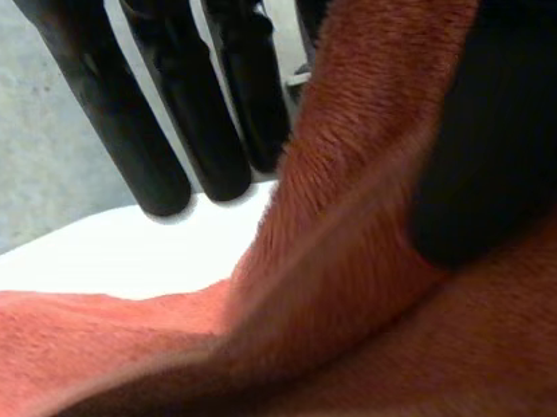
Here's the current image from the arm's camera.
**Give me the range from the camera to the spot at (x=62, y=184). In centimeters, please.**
85.6

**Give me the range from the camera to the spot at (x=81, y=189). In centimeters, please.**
88.8

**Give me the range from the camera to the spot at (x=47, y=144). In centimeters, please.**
84.2

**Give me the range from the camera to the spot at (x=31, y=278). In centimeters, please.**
58.4

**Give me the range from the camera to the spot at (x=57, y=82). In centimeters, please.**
87.2

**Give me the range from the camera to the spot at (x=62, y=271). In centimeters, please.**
57.7

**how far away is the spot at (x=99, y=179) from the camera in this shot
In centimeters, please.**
92.9

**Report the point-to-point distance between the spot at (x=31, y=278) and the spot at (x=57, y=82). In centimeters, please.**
40.8

